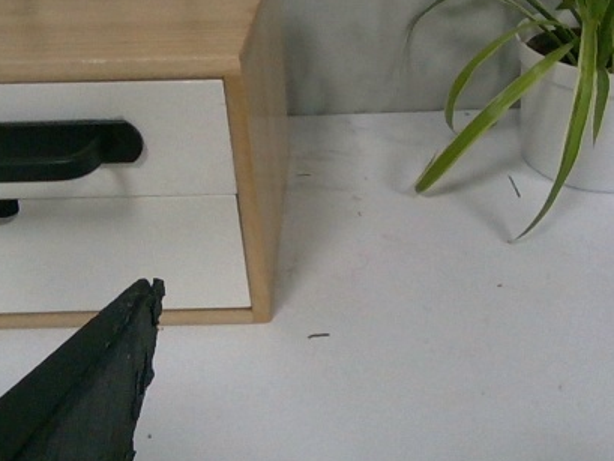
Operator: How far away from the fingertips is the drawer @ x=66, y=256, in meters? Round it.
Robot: 0.36
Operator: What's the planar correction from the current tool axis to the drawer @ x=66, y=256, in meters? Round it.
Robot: left 0.19, down 0.19
